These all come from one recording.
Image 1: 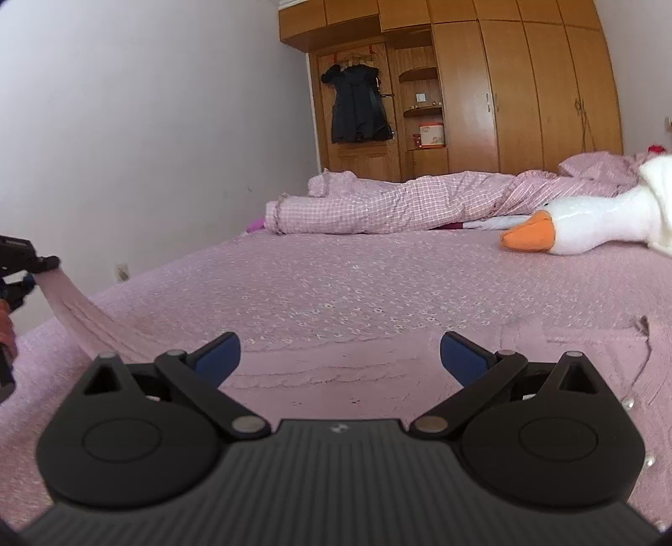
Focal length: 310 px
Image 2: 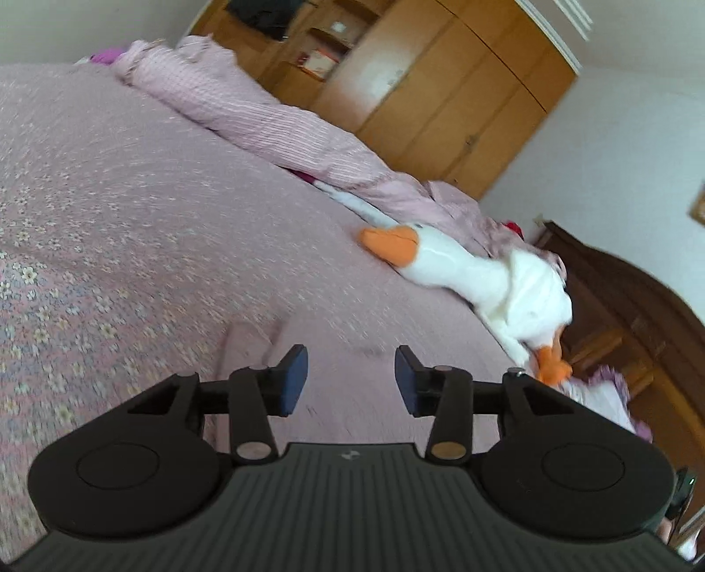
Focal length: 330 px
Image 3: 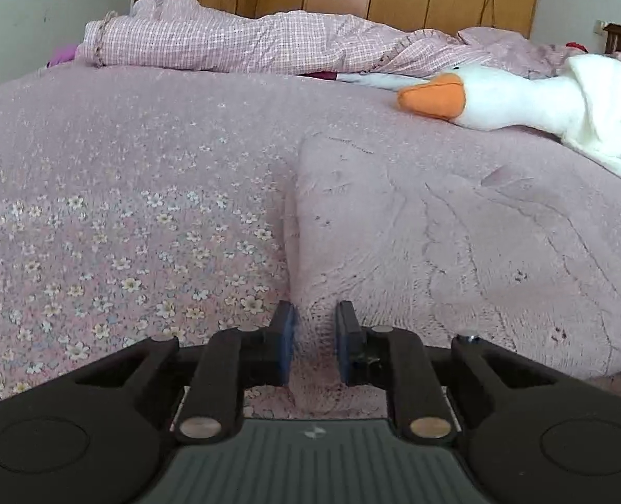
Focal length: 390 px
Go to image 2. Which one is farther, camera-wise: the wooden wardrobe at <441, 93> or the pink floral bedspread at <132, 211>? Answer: The wooden wardrobe
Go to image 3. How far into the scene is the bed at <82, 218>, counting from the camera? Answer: 24.9 centimetres
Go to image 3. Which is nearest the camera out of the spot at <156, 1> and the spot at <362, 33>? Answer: The spot at <362, 33>
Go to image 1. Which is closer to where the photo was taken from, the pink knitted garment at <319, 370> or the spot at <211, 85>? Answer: The pink knitted garment at <319, 370>
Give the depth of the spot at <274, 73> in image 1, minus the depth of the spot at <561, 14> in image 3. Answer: 85.3 centimetres
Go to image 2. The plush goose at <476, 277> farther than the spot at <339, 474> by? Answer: 72.3 centimetres
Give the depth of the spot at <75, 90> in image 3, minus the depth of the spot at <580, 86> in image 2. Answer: -160.5 centimetres
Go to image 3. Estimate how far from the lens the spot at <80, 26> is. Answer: 201.9 centimetres
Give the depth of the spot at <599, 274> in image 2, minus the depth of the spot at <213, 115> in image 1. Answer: -64.2 centimetres
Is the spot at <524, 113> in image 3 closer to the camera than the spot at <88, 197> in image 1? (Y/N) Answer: Y
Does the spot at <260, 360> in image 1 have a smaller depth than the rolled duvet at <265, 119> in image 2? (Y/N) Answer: Y
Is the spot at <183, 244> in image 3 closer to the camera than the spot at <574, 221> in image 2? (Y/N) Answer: Y
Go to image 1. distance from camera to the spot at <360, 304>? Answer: 43.6 centimetres
